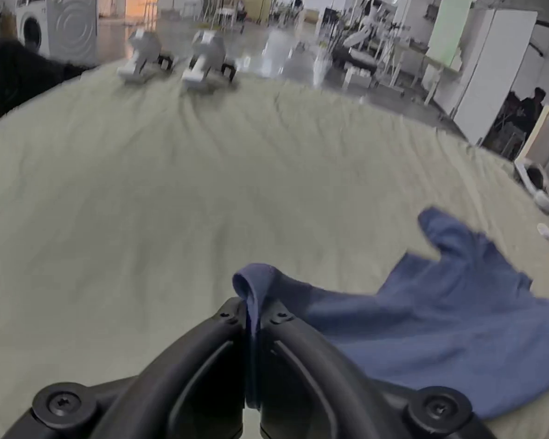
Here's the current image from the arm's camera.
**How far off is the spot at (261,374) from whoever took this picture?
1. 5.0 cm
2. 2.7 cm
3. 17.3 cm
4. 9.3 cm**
4. 9.3 cm

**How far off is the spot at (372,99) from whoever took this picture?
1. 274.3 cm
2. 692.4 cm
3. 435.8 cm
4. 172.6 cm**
1. 274.3 cm

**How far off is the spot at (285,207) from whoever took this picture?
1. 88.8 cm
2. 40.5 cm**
2. 40.5 cm

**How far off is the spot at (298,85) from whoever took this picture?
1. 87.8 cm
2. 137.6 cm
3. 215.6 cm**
1. 87.8 cm

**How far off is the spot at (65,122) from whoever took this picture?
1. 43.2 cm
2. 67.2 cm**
1. 43.2 cm

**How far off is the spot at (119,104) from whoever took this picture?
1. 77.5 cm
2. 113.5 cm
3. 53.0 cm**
3. 53.0 cm

